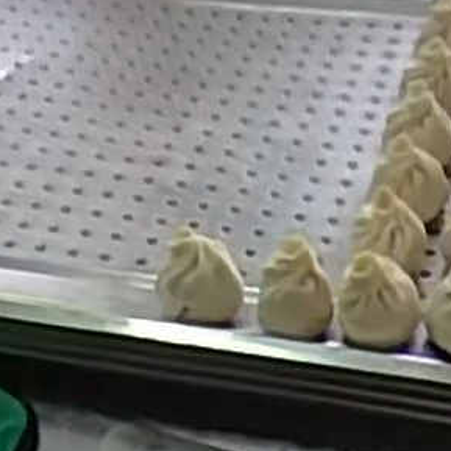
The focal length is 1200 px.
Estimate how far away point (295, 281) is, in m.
0.522
